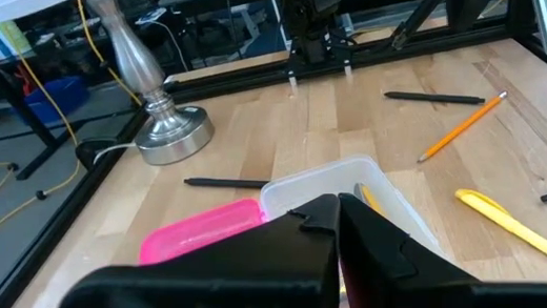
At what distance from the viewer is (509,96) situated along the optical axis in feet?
1.510

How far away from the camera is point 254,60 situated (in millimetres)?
822

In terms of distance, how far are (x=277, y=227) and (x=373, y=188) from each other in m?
0.321

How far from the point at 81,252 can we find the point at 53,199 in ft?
7.509

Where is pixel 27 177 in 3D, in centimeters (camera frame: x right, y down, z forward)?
(-189.5, 17.9, 275.7)

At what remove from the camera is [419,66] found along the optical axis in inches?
23.58

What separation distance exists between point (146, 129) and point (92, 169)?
0.357ft

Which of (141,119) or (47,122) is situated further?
(47,122)

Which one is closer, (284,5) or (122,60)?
(122,60)

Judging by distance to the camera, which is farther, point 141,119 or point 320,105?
point 141,119

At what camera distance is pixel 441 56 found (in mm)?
605

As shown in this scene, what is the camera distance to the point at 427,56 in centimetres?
62.0

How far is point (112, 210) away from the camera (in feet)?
1.647

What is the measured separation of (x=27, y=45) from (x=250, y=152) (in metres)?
2.284

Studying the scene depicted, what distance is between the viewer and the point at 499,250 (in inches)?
11.41

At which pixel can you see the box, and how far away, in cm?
(305, 185), 38.8 cm

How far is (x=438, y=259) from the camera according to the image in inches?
2.52

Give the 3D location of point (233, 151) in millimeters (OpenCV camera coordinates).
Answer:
(-62, -3, 541)
